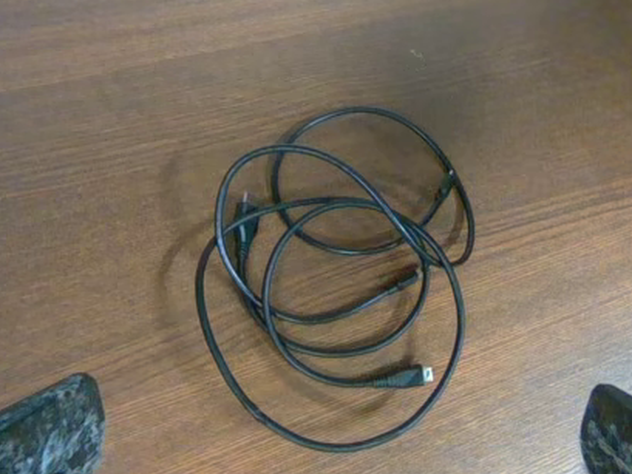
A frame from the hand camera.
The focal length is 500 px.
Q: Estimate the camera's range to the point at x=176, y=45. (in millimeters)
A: The point at x=176, y=45 sits 476 millimeters from the camera.
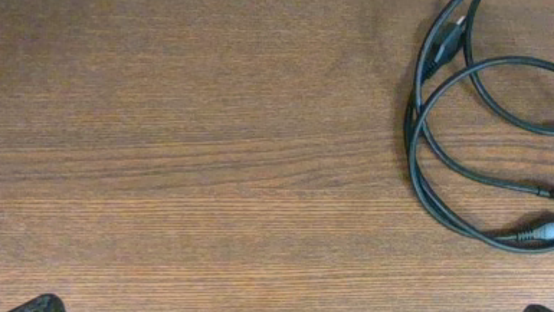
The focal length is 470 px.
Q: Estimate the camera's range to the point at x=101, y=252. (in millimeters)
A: The point at x=101, y=252 sits 315 millimeters from the camera.
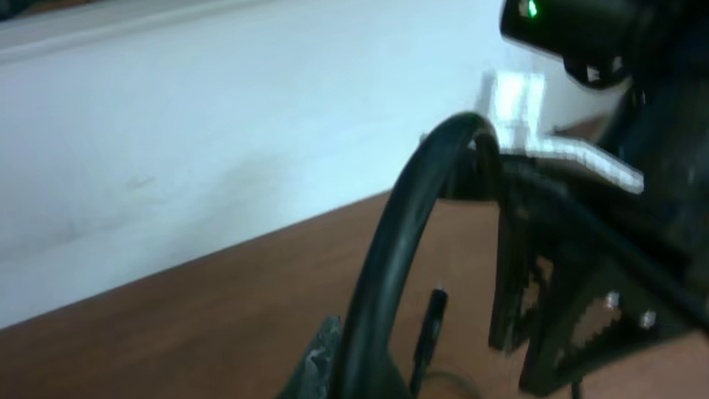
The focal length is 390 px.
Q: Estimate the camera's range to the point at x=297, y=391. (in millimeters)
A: The point at x=297, y=391 sits 61 millimeters from the camera.
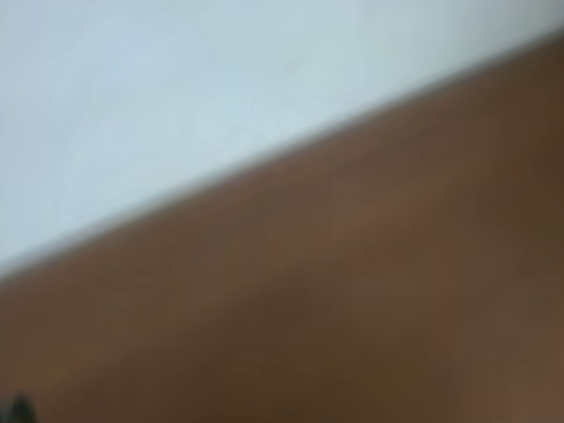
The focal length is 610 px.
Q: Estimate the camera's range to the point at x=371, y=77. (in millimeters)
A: The point at x=371, y=77 sits 655 millimeters from the camera.
